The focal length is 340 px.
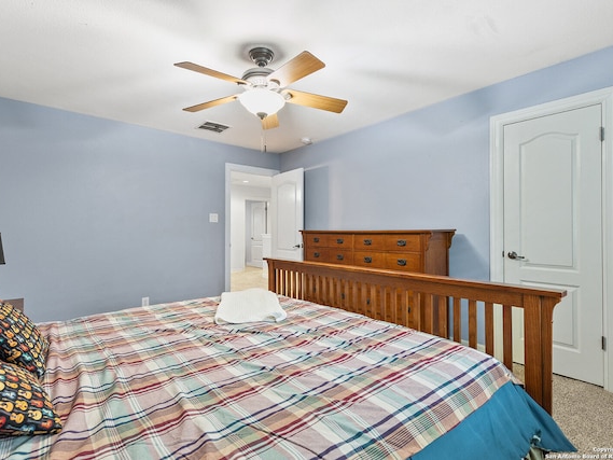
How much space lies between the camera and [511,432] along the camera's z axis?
1.25 m

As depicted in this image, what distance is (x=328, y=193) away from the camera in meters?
4.31

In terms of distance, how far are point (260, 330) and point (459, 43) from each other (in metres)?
2.14

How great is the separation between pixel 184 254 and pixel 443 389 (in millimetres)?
3504

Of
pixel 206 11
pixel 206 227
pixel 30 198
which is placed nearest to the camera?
pixel 206 11

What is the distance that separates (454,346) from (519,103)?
217 centimetres

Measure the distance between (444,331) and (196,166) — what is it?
339 cm

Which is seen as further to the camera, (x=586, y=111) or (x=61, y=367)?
(x=586, y=111)

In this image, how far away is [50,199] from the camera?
315 centimetres

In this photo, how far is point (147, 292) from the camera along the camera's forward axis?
3.75m

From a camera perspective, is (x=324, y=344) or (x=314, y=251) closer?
(x=324, y=344)

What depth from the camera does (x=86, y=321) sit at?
1883mm

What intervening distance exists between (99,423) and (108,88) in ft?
9.00

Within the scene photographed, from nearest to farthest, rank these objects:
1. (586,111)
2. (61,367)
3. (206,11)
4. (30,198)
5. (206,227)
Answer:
1. (61,367)
2. (206,11)
3. (586,111)
4. (30,198)
5. (206,227)

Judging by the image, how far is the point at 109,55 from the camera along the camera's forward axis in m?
2.21

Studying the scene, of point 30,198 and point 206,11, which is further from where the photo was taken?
point 30,198

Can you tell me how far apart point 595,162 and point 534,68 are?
0.81 metres

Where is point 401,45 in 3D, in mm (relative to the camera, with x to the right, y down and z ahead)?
(604, -1182, 2185)

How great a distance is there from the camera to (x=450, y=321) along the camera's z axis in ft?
9.99

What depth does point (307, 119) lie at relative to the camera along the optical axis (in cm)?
357

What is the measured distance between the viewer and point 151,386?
111 centimetres

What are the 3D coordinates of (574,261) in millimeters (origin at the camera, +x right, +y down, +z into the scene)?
(1917, 224, 2488)

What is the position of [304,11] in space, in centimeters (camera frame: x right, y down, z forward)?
(-1, -119, 183)
